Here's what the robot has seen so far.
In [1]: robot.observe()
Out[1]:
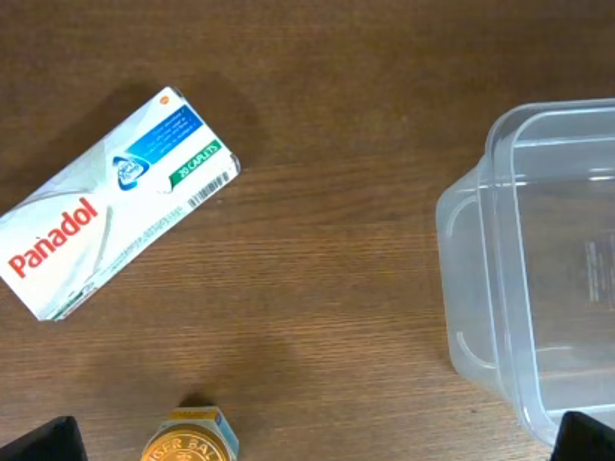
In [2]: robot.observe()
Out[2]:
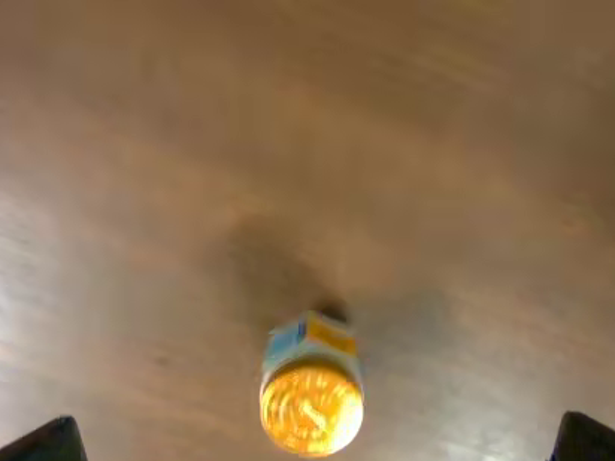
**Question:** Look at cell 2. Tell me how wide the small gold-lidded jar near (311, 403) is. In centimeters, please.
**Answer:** 4.1 centimetres

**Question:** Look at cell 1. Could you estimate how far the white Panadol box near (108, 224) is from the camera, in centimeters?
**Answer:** 22.9 centimetres

